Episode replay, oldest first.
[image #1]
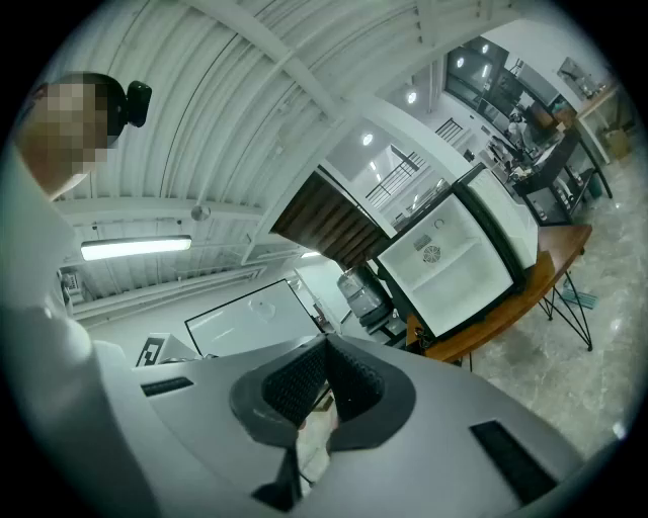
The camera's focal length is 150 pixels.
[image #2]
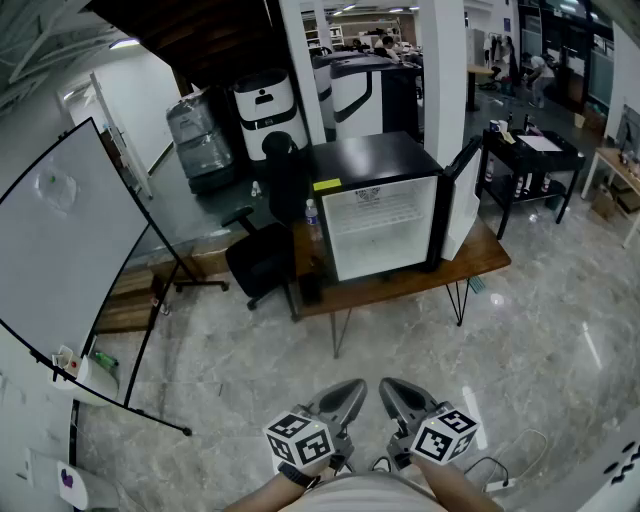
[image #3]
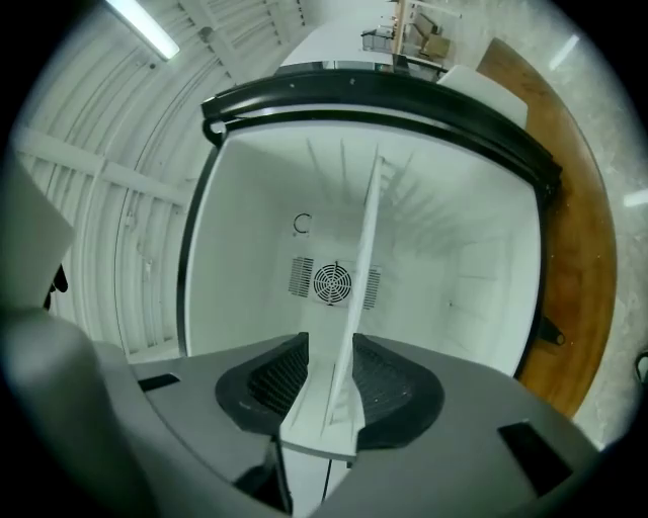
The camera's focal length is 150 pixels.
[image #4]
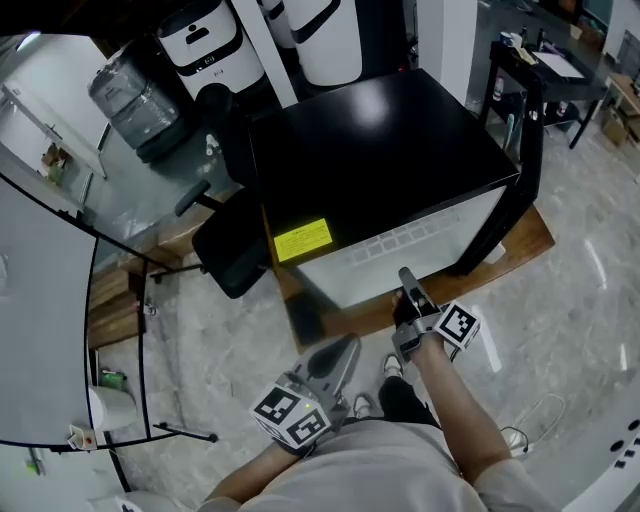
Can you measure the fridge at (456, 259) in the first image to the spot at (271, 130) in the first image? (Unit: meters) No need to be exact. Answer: 2.0
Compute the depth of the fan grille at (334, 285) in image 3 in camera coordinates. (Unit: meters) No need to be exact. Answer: 0.3
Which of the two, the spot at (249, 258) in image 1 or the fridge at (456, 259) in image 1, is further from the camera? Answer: spot at (249, 258) in image 1
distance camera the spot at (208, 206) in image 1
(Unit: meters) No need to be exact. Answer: 1.5
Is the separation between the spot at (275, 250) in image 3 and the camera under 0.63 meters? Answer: Yes
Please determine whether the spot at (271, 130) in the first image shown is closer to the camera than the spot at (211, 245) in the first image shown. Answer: Yes
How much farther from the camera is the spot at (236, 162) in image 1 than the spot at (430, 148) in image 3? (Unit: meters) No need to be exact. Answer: 1.3
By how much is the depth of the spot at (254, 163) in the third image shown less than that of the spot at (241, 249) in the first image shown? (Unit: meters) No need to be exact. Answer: 2.5
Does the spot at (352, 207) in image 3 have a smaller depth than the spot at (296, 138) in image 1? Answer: Yes
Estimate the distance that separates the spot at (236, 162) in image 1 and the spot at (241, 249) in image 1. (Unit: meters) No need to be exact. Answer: 1.7
